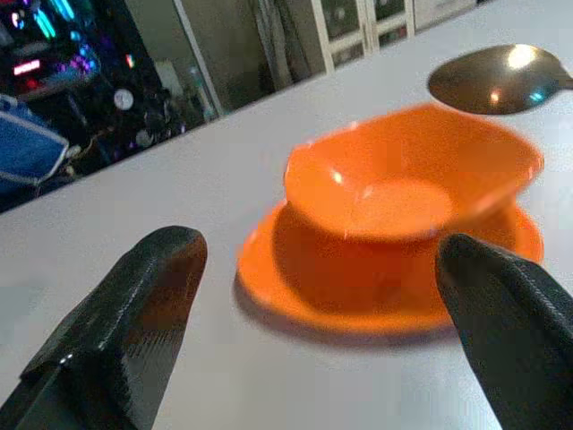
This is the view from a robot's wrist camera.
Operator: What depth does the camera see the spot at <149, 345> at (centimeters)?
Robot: 6.9 cm
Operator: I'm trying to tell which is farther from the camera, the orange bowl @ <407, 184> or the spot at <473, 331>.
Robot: The orange bowl @ <407, 184>
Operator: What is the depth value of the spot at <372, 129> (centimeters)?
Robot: 35.4 cm
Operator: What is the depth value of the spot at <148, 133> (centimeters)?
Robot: 94.8 cm
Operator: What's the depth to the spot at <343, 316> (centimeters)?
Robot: 24.3 cm
